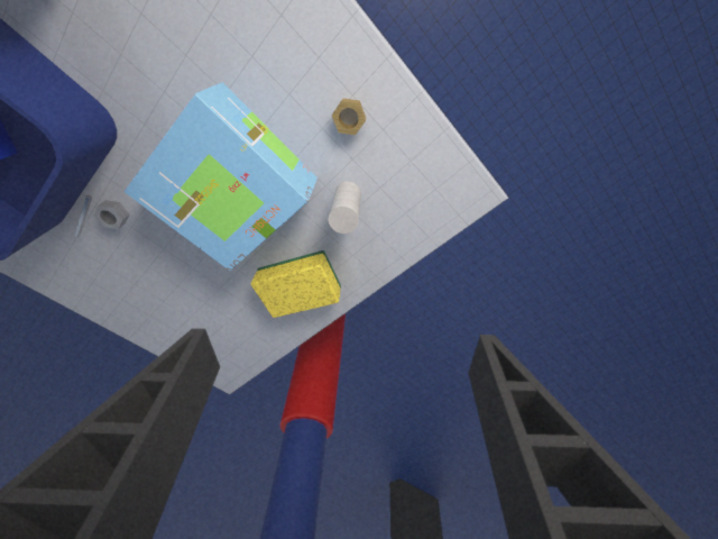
### What's nearer the camera in this picture, the sponge at pixel x=297, y=284 or the spot at x=429, y=14?
the sponge at pixel x=297, y=284

### Which is the more faraway one, the spot at x=505, y=244 or the nut at pixel x=343, y=126?
the spot at x=505, y=244

### please estimate depth for the cylinder at pixel x=346, y=208
Answer in cm.
29.8 centimetres

